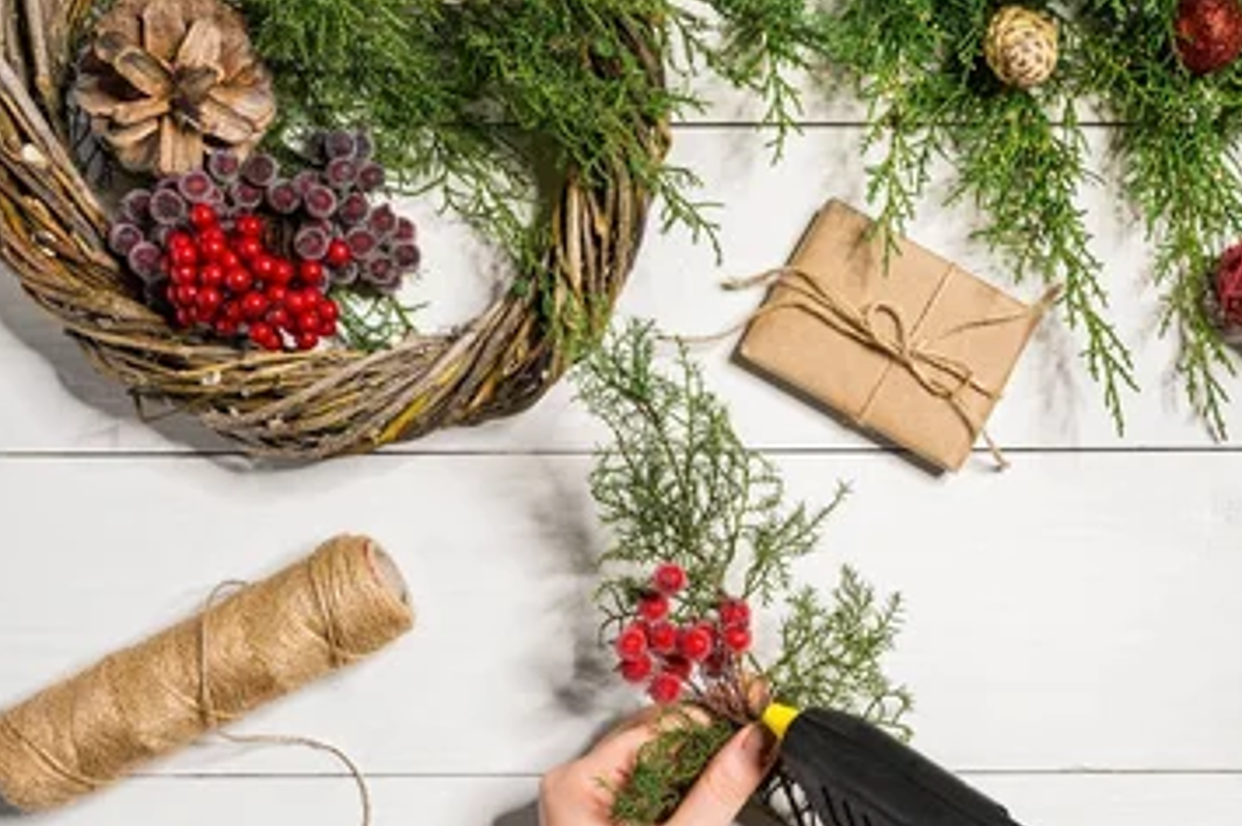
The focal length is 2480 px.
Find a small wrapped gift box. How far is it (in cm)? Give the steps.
Position in the image: (890, 337)
Edges: (764, 278), (1002, 393)
Span in the image = sqrt((1002 - 764)^2 + (393 - 278)^2) = 264 px
True span ≈ 10.5 cm
Depth = focal length * true span / span in the image = 2480 * 10.5 / 264 = 98.6 cm
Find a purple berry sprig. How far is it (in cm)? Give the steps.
Position in the image: (288, 211)
Edges: (117, 208), (411, 222)
Span in the image = sqrt((411 - 117)^2 + (222 - 208)^2) = 294 px
True span ≈ 11.2 cm
Depth = focal length * true span / span in the image = 2480 * 11.2 / 294 = 94.5 cm
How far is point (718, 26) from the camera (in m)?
0.980
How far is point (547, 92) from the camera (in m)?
0.929
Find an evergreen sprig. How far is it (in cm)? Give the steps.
Position in the image: (722, 554)
Edges: (621, 330), (792, 705)
Span in the image = sqrt((792 - 621)^2 + (705 - 330)^2) = 412 px
True span ≈ 16.1 cm
Depth = focal length * true span / span in the image = 2480 * 16.1 / 412 = 96.9 cm
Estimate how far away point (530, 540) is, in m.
1.000
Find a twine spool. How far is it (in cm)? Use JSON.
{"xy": [197, 673], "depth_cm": 96.7}
